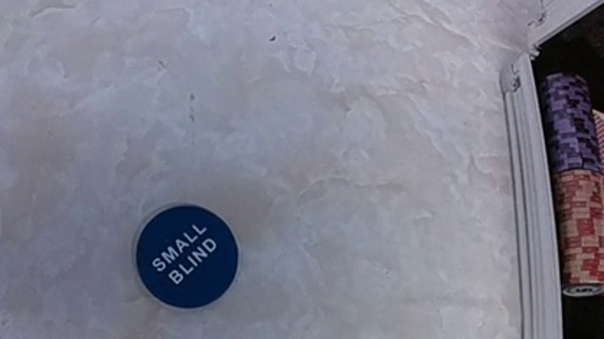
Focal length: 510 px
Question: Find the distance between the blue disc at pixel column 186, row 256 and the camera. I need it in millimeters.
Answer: Roughly 234 millimeters.

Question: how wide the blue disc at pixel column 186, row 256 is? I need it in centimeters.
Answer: Best guess: 4.9 centimeters.

